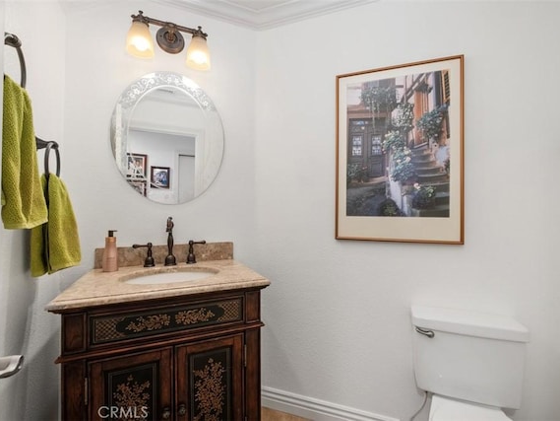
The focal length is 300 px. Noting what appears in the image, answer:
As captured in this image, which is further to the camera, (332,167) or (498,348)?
(332,167)

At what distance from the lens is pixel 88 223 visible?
5.26ft

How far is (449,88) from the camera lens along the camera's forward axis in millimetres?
1471

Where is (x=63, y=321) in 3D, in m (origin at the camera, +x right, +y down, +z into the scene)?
(-0.76, 0.39, 1.06)

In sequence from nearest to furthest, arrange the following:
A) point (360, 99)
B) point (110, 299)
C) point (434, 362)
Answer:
point (110, 299)
point (434, 362)
point (360, 99)

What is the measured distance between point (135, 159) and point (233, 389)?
130 centimetres

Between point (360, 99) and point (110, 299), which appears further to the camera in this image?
point (360, 99)

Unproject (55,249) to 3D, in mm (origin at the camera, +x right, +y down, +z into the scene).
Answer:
(-859, 151, 1152)

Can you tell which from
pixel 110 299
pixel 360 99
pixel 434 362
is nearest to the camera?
pixel 110 299

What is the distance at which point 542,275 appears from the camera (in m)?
1.35

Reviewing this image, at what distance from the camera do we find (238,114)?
6.33 ft

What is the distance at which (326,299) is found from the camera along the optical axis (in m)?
1.76

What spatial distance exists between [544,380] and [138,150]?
233cm

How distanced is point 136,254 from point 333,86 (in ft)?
4.88

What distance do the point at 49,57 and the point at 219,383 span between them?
5.51 feet

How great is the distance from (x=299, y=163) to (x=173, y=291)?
3.43 feet

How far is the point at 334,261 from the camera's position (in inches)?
68.6

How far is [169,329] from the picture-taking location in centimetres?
121

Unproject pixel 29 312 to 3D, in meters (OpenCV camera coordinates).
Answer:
(-1.05, 0.42, 1.26)

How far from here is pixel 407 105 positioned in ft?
5.10

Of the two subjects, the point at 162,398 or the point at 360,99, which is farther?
the point at 360,99

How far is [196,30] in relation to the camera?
176cm

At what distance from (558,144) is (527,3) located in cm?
68
